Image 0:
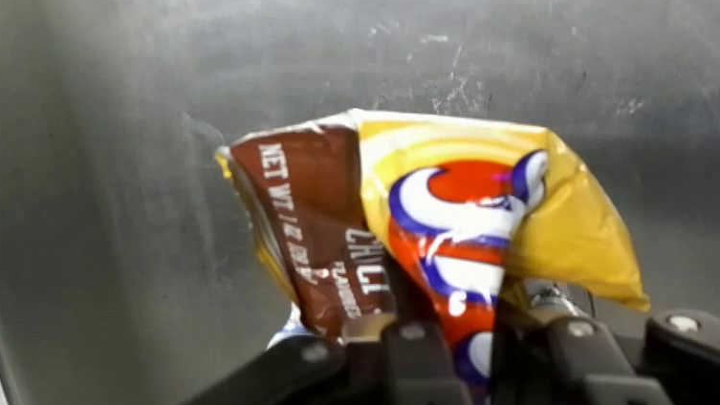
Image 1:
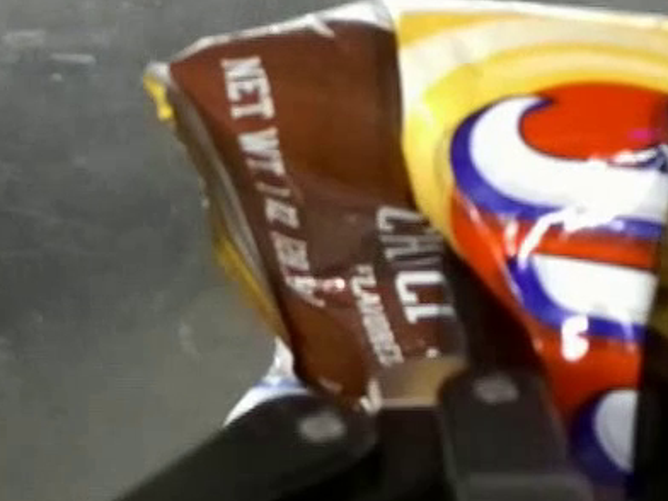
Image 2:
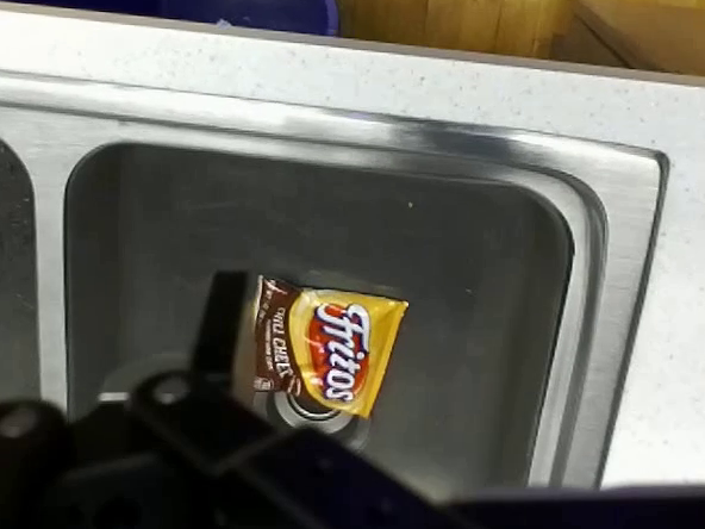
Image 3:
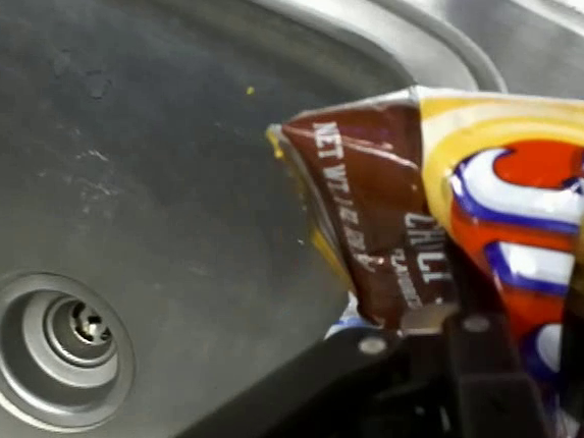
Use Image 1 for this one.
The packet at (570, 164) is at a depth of 140 mm.
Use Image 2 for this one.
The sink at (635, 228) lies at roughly 575 mm from the camera.
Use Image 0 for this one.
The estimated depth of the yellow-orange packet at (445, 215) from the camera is 142 mm.
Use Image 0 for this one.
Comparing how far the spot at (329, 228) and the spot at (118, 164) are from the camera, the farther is the spot at (118, 164).
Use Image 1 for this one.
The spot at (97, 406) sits 265 mm from the camera.
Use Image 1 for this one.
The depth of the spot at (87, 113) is 239 mm.
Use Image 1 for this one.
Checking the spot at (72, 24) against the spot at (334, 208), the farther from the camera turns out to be the spot at (72, 24).
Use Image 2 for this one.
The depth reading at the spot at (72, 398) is 687 mm.
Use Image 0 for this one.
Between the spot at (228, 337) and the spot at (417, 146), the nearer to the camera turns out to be the spot at (417, 146).
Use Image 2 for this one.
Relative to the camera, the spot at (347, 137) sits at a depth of 569 mm.
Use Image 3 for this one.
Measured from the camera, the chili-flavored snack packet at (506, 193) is 138 mm away.
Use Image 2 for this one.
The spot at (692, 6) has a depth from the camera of 1340 mm.
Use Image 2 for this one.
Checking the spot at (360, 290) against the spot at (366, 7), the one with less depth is the spot at (360, 290).
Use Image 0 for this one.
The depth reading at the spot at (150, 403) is 375 mm.
